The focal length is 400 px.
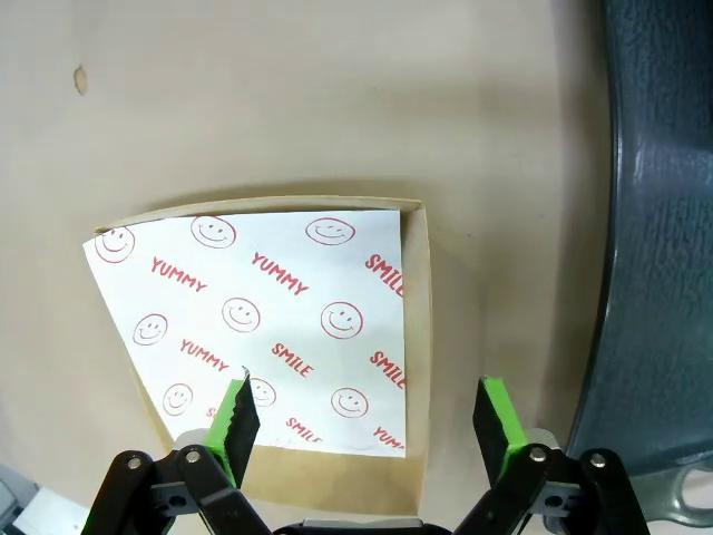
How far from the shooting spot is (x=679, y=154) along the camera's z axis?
118 millimetres

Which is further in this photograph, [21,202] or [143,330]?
[21,202]

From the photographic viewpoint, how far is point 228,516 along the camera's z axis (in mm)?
73

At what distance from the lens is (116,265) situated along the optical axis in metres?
0.144

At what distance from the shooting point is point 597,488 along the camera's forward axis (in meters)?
0.076

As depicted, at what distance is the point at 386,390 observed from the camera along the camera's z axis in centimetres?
18.0

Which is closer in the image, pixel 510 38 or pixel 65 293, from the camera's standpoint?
pixel 510 38

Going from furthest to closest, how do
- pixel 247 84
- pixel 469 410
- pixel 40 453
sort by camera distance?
pixel 40 453
pixel 469 410
pixel 247 84

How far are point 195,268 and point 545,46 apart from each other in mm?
162

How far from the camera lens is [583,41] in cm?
11.7

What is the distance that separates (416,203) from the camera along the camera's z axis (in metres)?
0.145

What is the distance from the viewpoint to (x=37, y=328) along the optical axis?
0.699 feet

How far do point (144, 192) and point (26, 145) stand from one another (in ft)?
0.331

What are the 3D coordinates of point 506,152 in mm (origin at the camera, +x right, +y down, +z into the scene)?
(55, -46, 138)

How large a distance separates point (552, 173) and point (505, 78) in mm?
40

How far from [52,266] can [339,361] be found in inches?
7.04

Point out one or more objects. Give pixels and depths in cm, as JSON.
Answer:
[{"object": "empty box", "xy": [414, 334], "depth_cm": 16.9}]

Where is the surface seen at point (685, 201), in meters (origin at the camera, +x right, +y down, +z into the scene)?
(0.133, -0.031, 0.124)
